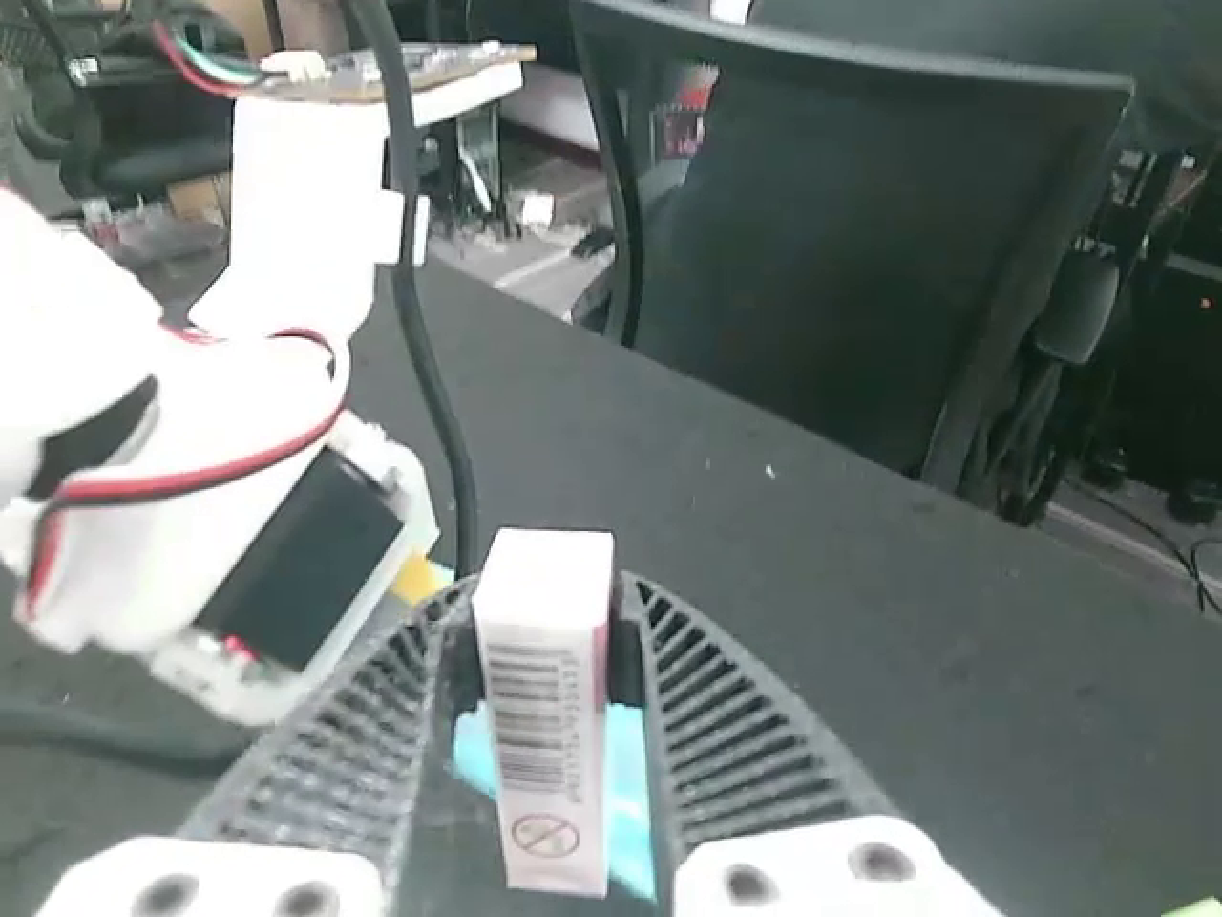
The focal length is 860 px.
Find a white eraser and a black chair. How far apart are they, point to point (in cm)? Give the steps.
White eraser: at (548, 717), depth ≈ 12.5 cm
Black chair: at (858, 211), depth ≈ 61.9 cm
Difference in the image plane ≈ 28.0 cm
Depth difference = 61.9 − 12.5 = 49.4 cm
Total distance = √(difference in the image plane² + depth difference²) = √(28.0² + 49.4²) = 56.8 cm
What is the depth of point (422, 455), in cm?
50.1
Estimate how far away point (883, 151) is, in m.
0.590
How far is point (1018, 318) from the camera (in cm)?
62.1
